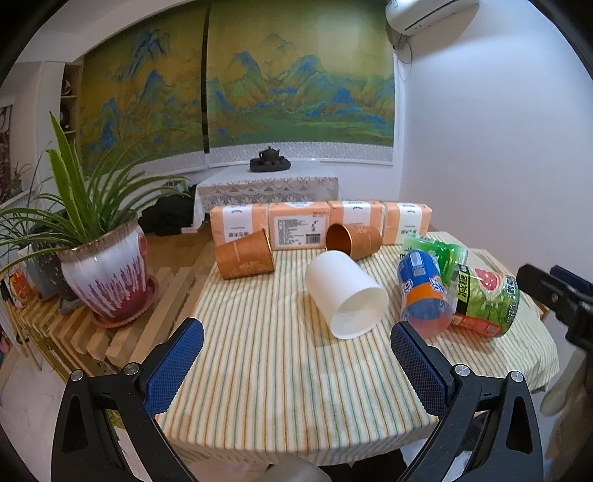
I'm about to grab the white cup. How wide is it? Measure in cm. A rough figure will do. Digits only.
7

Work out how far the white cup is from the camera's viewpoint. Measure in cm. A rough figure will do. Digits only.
22

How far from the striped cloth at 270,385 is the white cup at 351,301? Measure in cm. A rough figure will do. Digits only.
12

